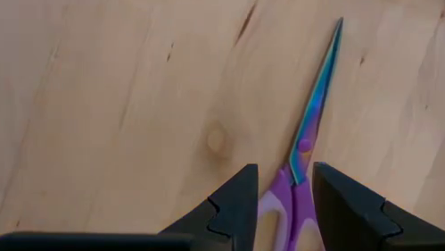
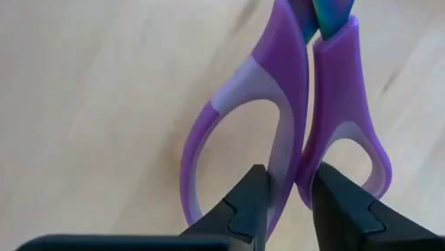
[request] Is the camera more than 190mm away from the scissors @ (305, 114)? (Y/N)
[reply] N
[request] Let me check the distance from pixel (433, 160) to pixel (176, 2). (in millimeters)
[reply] Roughly 179mm.
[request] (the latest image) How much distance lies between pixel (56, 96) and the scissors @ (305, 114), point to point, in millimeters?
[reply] They're about 116mm apart.
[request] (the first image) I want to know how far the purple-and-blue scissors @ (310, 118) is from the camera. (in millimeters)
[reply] Roughly 200mm from the viewpoint.
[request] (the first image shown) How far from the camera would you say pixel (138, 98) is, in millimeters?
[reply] It's 181mm away.
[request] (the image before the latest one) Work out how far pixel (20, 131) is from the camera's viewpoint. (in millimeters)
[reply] The camera is 173mm from pixel (20, 131).
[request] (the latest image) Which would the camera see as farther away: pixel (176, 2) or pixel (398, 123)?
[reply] It's pixel (398, 123).
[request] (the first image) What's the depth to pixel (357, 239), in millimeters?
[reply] About 63mm from the camera.
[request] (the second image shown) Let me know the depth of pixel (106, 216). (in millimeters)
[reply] Maybe 152mm.
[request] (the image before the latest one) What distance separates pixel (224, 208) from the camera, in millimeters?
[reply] 70mm or so.
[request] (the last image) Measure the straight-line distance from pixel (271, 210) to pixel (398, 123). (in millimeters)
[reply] That's roughly 116mm.
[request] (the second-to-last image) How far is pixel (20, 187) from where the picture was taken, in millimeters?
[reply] I'd estimate 177mm.
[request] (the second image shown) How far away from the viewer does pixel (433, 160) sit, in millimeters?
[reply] Roughly 171mm.
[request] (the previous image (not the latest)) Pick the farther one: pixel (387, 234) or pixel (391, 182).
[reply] I think pixel (391, 182).
